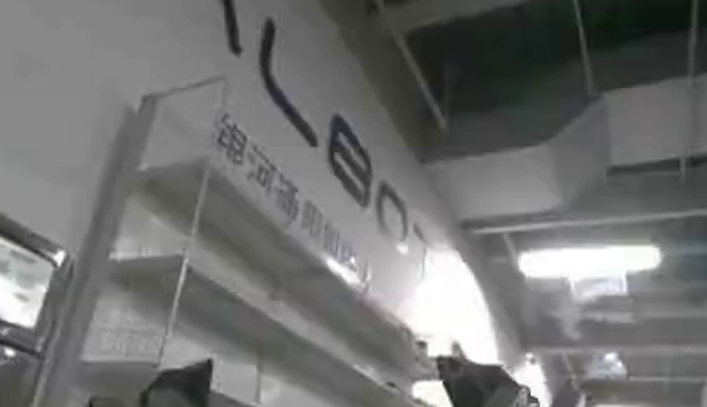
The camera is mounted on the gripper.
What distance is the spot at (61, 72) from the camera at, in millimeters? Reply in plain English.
The camera sees the spot at (61, 72) at a depth of 2272 mm.

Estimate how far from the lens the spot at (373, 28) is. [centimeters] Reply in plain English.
The camera is separated from the spot at (373, 28) by 528.4 cm.

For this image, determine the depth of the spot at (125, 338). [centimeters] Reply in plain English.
From where the picture was taken, the spot at (125, 338) is about 208.2 cm away.

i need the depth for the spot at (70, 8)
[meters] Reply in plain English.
The camera sees the spot at (70, 8) at a depth of 2.372 m.

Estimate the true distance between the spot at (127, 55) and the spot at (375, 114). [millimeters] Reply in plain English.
Measured point to point, the spot at (127, 55) and the spot at (375, 114) are 2852 mm apart.

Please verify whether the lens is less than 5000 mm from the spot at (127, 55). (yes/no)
Yes.

